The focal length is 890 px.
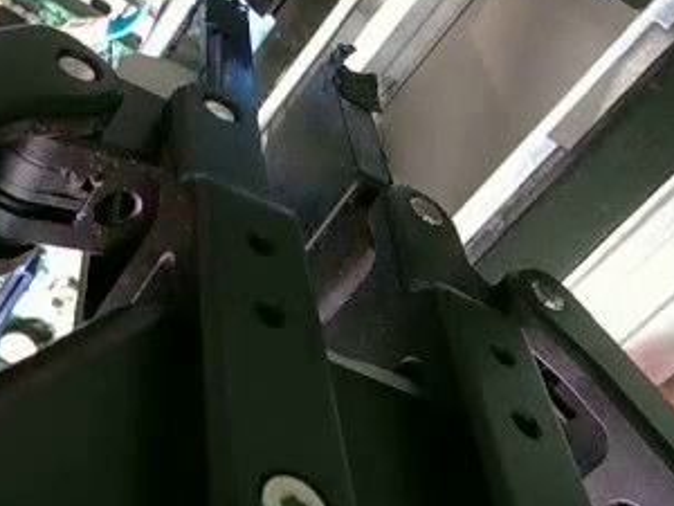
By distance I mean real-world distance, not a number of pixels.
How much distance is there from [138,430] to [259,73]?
137mm

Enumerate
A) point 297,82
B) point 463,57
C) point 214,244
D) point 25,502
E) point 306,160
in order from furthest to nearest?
point 463,57 → point 297,82 → point 306,160 → point 214,244 → point 25,502

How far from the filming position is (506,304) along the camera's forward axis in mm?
124

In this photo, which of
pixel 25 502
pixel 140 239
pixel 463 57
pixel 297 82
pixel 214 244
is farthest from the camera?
pixel 463 57

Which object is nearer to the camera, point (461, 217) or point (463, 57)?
point (461, 217)

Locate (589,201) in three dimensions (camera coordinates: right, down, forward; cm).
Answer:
(5.3, -1.2, 19.7)

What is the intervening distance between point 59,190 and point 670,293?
379mm

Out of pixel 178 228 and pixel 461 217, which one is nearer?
pixel 178 228

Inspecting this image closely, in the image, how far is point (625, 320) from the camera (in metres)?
0.44

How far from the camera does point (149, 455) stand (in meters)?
0.07

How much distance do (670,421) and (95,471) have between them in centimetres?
7.1

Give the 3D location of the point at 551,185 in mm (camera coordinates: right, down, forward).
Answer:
(45, -15, 196)

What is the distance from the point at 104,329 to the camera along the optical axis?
0.270 ft

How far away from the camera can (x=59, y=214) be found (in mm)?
105

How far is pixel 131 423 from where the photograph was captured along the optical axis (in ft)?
0.24

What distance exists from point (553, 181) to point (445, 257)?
8.2 centimetres

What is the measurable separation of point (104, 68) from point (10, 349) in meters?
0.34

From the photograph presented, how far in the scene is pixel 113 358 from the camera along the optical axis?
0.08m

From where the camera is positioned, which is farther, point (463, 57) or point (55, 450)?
point (463, 57)

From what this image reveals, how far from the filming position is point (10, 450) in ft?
0.22

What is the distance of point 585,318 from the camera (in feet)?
0.41

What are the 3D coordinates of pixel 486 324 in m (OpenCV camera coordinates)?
(0.016, 0.008, 0.102)

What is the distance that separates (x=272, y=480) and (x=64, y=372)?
21 millimetres
